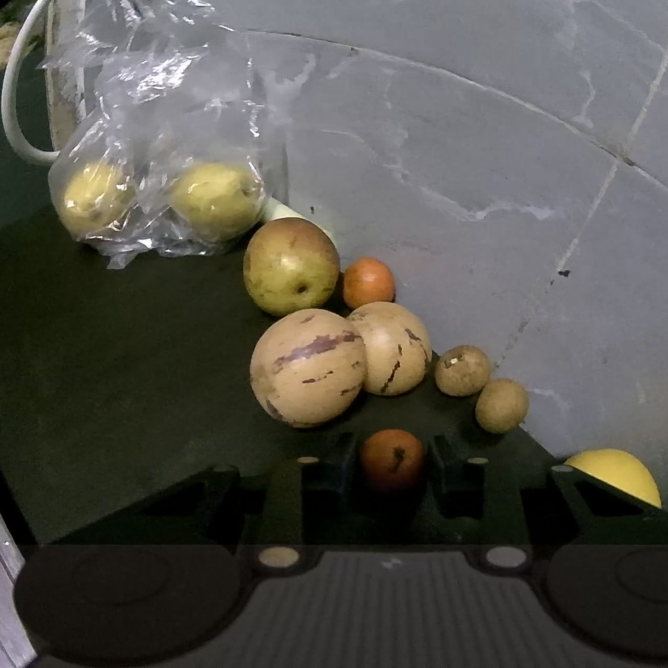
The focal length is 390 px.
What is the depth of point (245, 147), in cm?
21.3
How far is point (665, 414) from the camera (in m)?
0.138
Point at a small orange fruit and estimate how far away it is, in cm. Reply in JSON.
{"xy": [367, 279], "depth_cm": 20.6}
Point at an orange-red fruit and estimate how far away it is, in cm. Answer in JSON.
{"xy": [390, 454], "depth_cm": 13.3}
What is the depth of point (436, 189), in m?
0.173
